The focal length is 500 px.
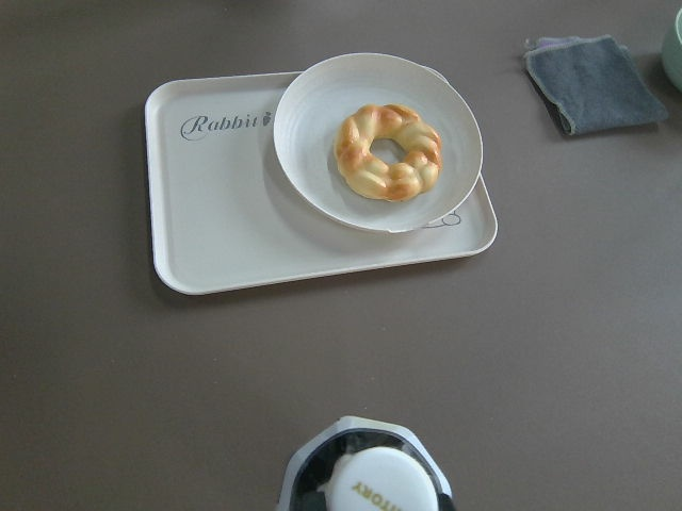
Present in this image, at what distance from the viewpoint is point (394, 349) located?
1.359ft

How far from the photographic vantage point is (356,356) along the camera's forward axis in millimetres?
408

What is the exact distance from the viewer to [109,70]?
1.597ft

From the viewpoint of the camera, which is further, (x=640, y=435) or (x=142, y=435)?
(x=640, y=435)

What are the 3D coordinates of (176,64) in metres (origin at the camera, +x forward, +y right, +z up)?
(0.500, -0.167, 0.196)

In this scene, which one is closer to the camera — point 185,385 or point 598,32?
point 185,385

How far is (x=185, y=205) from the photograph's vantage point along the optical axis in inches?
17.26

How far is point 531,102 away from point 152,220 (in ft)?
1.339

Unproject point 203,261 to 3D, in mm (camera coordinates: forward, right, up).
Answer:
(421, -117, -3)

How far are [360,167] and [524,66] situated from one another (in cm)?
25.9

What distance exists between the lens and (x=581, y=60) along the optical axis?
0.564 m

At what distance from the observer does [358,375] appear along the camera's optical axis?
0.402m

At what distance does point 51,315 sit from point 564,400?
0.423 meters

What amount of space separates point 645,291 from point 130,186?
1.587 feet

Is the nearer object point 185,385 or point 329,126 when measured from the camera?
point 185,385

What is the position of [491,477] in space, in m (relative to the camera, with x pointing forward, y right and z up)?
(0.385, 0.117, -0.170)

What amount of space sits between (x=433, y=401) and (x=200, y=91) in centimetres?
36.1

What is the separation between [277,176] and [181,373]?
194mm

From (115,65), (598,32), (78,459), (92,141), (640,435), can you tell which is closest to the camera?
(78,459)

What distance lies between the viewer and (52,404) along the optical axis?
36.6cm

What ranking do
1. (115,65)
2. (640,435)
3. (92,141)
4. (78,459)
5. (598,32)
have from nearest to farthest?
(78,459) → (640,435) → (92,141) → (115,65) → (598,32)

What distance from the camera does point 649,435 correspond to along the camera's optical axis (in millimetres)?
412

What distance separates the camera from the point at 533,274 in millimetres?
458
